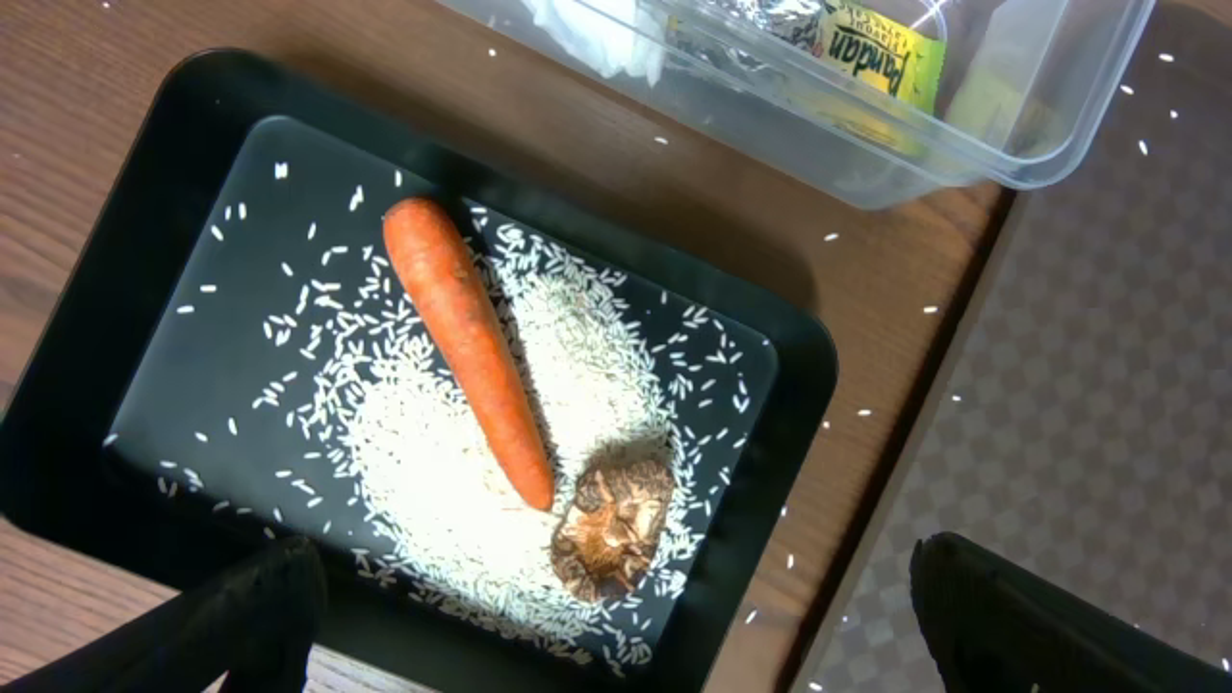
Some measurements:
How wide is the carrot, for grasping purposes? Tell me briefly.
0.023 m wide.
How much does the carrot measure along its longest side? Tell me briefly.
I'd guess 0.132 m.
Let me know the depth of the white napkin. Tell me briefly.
I'd say 0.242 m.
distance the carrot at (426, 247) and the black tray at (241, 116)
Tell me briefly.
I'd say 0.098 m.
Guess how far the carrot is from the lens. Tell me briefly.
About 0.238 m from the camera.
